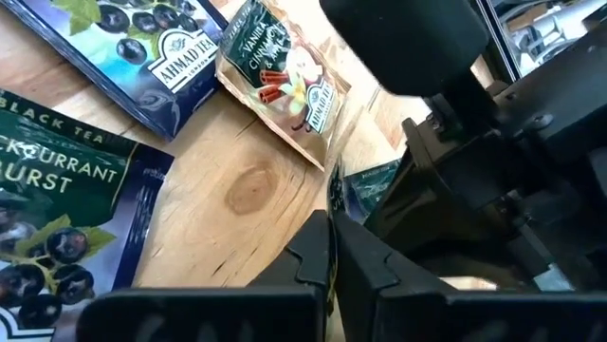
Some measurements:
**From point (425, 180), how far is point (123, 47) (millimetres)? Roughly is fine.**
About 113 millimeters.

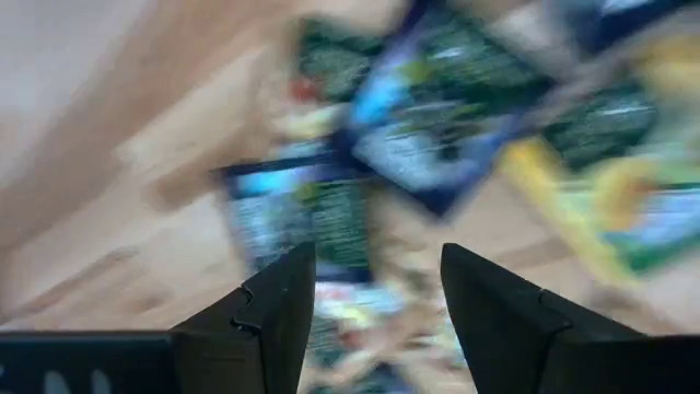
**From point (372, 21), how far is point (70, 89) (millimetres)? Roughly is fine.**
About 165 millimeters.

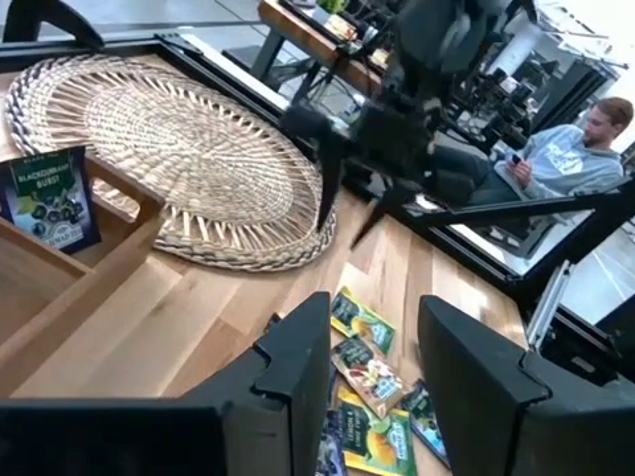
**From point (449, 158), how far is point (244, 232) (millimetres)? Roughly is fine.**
About 223 millimeters.

